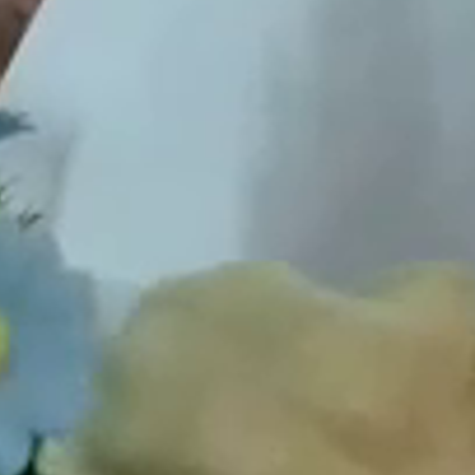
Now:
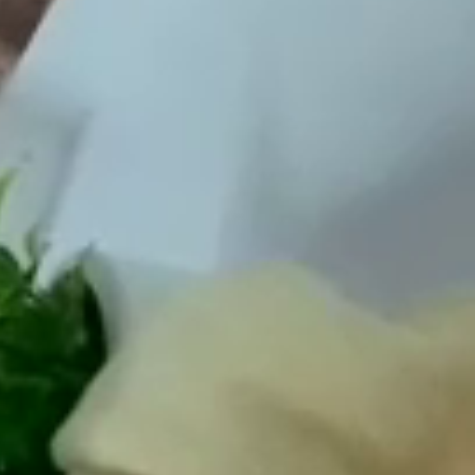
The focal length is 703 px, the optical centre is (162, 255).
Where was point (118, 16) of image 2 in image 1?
[107, 22]
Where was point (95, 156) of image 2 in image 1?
[81, 176]
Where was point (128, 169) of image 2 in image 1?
[113, 189]
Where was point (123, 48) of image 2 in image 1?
[112, 57]
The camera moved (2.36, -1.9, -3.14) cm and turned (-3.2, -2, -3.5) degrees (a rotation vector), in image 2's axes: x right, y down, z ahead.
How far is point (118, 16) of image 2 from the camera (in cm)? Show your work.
Same point in image 1: (107, 22)
Lens distortion: too large to triangulate
Depth by eye: about 56.4 cm
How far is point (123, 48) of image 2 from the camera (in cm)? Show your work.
Same point in image 1: (112, 57)
Lens distortion: small
Corrected for the turn = (112, 57) rotated by (3.2, 2, 3.5) degrees = (150, 12)
Parallax in y = 12 - 48 = -36 px
Pixels from centre = 12 - 255 = -243 px
Depth = (focal length * move down - pixels from centre * move ahead) / parallax = (703 * (-1.9) - (-243) * (-3.14)) / (-36) = (-1335.7 - 763.02) / (-36) = -2098.72 / (-36) = 58.3 cm
